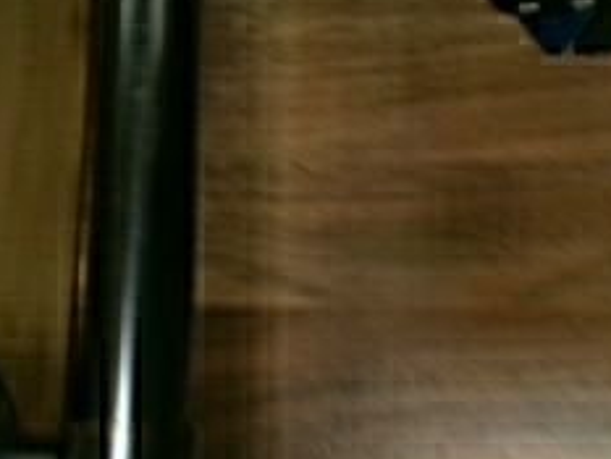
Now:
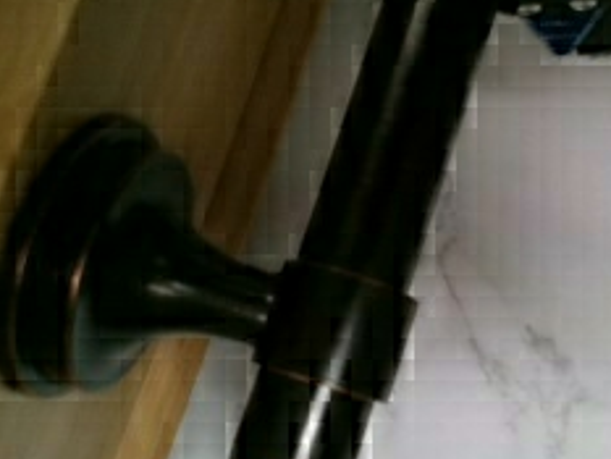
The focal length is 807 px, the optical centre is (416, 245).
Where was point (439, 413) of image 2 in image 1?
out of view
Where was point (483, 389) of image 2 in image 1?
out of view
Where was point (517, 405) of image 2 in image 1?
out of view
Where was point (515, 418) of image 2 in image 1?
out of view
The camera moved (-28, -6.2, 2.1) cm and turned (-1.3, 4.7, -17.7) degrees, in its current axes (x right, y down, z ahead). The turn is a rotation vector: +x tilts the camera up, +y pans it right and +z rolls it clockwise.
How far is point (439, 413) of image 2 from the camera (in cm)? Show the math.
In image 1: out of view, so can't triangulate
Depth by eye ≈ 26.3 cm
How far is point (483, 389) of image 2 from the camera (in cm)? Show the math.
In image 1: out of view, so can't triangulate
Depth by eye ≈ 26.4 cm
